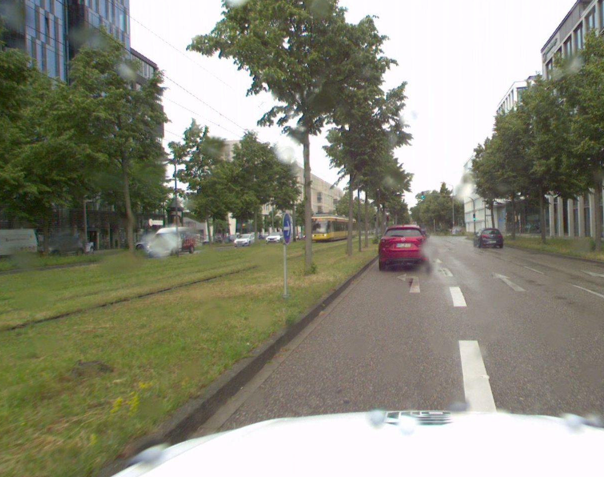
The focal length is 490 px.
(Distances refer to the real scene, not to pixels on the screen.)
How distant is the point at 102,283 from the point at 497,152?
25899 mm

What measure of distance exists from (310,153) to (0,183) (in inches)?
1071

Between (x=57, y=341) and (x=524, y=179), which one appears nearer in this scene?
(x=57, y=341)

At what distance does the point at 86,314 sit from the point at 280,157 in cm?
4595

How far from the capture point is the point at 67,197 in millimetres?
37135

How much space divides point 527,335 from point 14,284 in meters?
17.8

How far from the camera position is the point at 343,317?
869 centimetres

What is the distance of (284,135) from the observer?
1460cm

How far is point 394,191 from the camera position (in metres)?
52.2

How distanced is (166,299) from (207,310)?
3.37m

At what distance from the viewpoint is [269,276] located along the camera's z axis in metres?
16.2

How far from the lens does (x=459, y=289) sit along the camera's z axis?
11.6 metres

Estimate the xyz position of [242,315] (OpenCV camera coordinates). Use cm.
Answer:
(-85, 121, 813)

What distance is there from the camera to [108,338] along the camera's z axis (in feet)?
24.5

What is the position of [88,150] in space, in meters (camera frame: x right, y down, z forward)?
(-9.17, -3.93, 24.30)

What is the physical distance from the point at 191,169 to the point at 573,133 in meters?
25.9

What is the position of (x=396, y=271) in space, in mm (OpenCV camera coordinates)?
(3495, 1156, 17239)

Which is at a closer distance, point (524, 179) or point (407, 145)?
point (407, 145)

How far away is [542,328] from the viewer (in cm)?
677

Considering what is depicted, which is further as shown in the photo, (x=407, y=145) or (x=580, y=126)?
(x=407, y=145)

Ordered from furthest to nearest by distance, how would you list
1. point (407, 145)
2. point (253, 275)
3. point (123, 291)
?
point (407, 145) > point (253, 275) > point (123, 291)

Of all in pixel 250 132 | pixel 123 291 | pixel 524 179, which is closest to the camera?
pixel 123 291

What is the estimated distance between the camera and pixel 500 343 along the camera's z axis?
6.10 meters
